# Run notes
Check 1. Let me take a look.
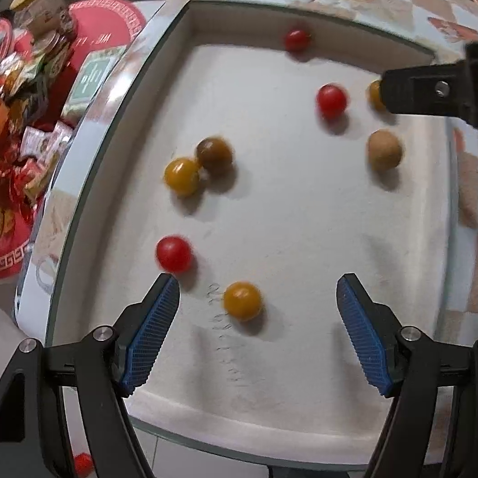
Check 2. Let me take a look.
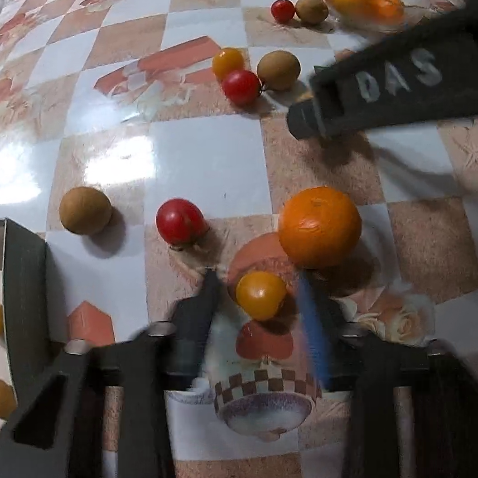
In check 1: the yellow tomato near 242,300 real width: 2.1 centimeters
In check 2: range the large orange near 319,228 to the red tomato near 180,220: 5.9 centimeters
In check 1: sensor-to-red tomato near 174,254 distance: 14.2 centimeters
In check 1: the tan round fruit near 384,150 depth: 15.5 centimeters
